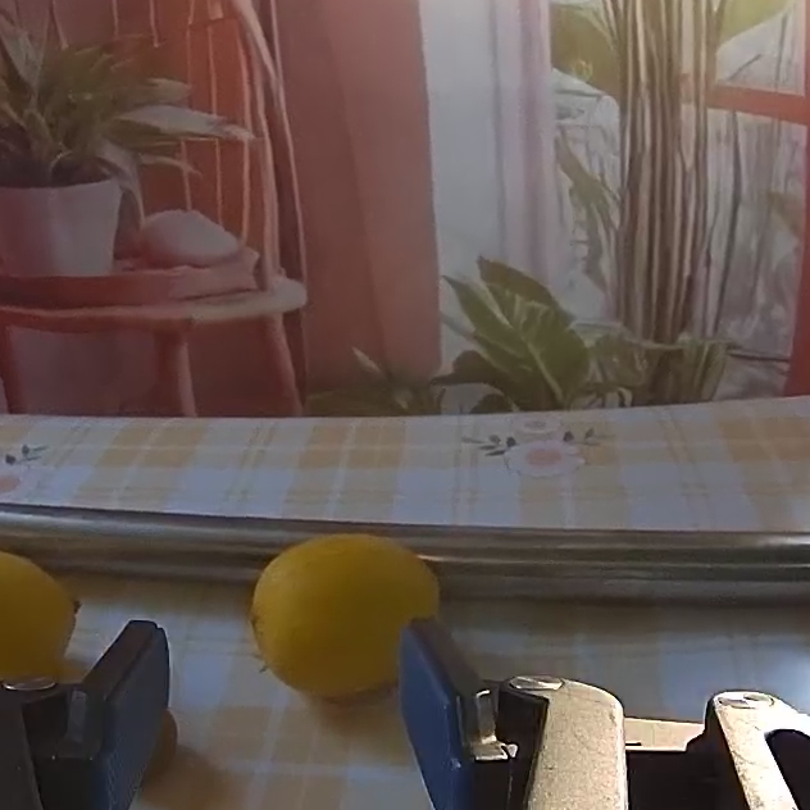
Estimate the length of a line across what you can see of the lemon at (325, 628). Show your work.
Physical span ≈ 5.8 cm
Edges: (290, 686), (382, 538)
Apparent span = sqrt((382 - 290)^2 + (686 - 538)^2) = 174 px
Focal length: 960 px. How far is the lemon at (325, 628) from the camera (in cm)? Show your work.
Depth = focal length * physical span / apparent span = 960 * 5.8 / 174 = 32.0 cm
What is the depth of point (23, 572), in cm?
32.8
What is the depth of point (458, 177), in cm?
69.9
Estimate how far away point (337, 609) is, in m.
0.301
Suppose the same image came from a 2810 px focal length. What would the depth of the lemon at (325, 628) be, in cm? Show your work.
Depth = focal length * physical span / apparent span = 2810 * 5.8 / 174 = 93.7 cm
